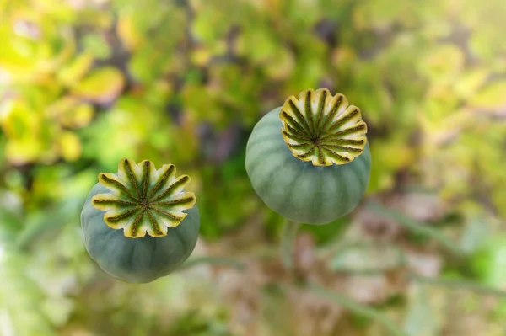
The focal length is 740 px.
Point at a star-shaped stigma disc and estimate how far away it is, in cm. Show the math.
Position in the image: (143, 199)
Edge pixels: (92, 198), (196, 199)
Size in pixels = sqrt((196 - 92)^2 + (199 - 198)^2) = 104 px
Real size: about 3.2 cm
Distance from the camera = focal length * real size / size in pixels = 740 * 3.2 / 104 = 22.8 cm
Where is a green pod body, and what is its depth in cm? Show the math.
Position in the image: (302, 178)
Edge pixels: (246, 151), (357, 204)
Size in pixels = sqrt((357 - 246)^2 + (204 - 151)^2) = 123 px
Real size: about 3.9 cm
Distance from the camera = focal length * real size / size in pixels = 740 * 3.9 / 123 = 23.5 cm
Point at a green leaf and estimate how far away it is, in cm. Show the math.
Position in the image: (100, 86)
Edge pixels: (72, 93), (124, 78)
Size in pixels = sqrt((124 - 72)^2 + (93 - 78)^2) = 54 px
Real size: about 3.2 cm
Distance from the camera = focal length * real size / size in pixels = 740 * 3.2 / 54 = 43.9 cm
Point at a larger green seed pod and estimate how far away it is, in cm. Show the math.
Position in the image: (309, 157)
Edge pixels: (298, 221), (323, 88)
Size in pixels = sqrt((323 - 298)^2 + (221 - 88)^2) = 135 px
Real size: about 4.2 cm
Distance from the camera = focal length * real size / size in pixels = 740 * 4.2 / 135 = 23.0 cm
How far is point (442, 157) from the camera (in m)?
0.491
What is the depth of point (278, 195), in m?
0.234
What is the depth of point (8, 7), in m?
0.418
